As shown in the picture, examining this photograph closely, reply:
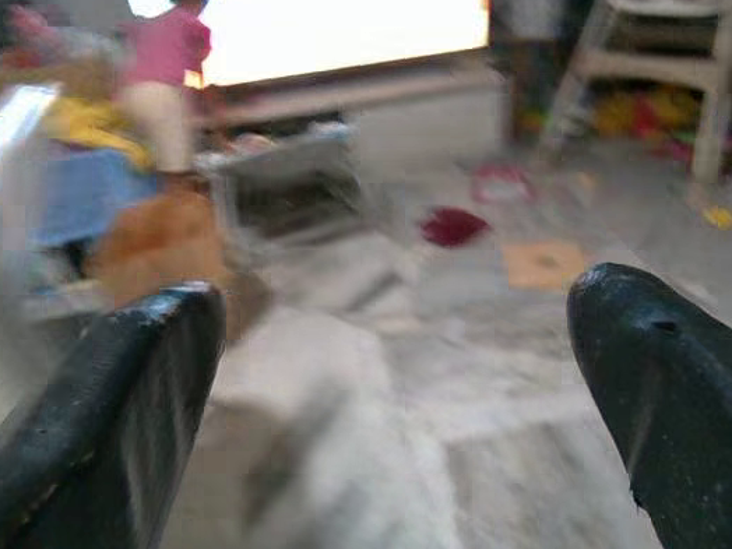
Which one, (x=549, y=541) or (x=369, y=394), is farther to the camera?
(x=369, y=394)

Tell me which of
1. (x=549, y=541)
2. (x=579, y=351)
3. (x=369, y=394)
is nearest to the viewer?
(x=579, y=351)

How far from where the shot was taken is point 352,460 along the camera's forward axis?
1070mm

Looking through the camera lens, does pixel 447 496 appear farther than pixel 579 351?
Yes

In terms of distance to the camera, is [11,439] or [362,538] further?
[362,538]

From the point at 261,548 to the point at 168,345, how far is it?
38.87 inches

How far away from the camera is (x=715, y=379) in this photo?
0.065 meters

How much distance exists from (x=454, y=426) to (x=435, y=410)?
0.184 ft

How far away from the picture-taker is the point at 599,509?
942 millimetres

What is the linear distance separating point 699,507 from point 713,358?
0.70 inches

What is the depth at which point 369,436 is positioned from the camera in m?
1.111

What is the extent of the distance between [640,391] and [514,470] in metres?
1.023

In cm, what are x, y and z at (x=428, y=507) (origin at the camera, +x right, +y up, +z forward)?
(10.7, -40.0, 97.7)

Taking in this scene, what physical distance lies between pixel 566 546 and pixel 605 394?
953 mm

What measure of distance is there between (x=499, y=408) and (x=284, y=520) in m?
0.461

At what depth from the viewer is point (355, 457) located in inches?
42.31

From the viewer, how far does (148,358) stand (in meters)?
0.070

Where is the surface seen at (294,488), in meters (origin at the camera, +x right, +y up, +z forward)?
(-0.131, -0.388, 1.034)

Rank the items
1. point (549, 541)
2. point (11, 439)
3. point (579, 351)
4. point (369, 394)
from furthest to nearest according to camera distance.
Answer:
point (369, 394) > point (549, 541) > point (579, 351) > point (11, 439)

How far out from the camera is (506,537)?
36.30 inches

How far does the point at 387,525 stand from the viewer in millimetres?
956

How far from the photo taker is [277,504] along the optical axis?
1.008 m

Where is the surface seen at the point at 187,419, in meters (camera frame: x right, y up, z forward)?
(-0.026, -0.022, 0.085)
